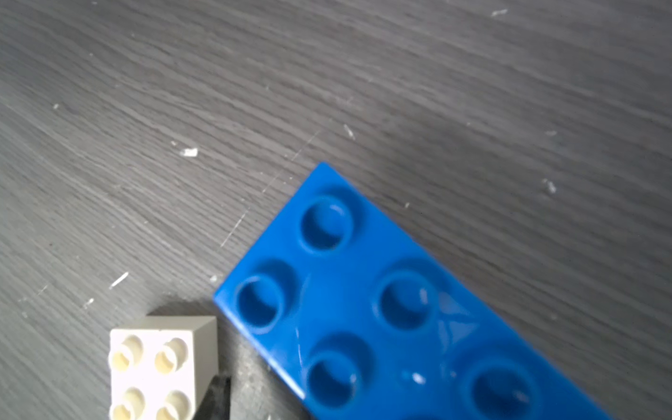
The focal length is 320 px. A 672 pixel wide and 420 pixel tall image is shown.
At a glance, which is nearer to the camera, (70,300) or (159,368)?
(159,368)

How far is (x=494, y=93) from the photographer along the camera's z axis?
0.356ft

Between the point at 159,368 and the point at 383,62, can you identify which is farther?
the point at 383,62

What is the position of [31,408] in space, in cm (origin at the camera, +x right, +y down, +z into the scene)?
(-12.8, 7.9, 11.3)

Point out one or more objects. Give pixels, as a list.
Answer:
- blue brick (426, 342)

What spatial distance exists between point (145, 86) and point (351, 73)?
82 millimetres

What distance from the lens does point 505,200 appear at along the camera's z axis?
0.106 metres

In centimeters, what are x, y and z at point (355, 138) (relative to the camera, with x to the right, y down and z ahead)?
(0.6, -2.2, 11.1)

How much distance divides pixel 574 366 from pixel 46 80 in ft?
0.709

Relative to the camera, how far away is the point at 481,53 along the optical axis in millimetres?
109

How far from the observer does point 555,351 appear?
0.103 metres

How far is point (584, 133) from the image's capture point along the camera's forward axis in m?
0.106

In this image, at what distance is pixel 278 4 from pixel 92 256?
4.63 inches

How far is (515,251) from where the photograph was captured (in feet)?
0.346

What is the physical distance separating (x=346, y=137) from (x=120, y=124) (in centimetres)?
9.2

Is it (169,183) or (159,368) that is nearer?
(159,368)

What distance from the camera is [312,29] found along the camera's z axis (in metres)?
0.114

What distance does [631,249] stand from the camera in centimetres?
10.4
